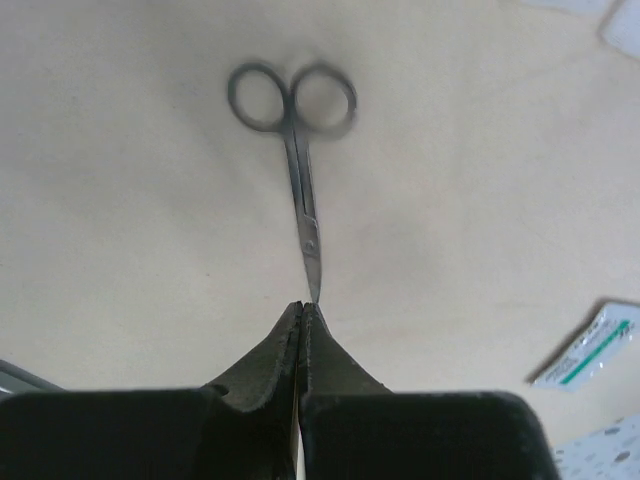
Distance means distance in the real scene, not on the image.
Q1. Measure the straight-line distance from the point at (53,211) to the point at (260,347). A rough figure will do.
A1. 14 centimeters.

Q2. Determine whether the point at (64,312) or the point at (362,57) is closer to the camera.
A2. The point at (362,57).

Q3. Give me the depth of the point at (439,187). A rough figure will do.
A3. 19 centimeters.

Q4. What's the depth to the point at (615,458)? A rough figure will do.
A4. 41 centimeters.

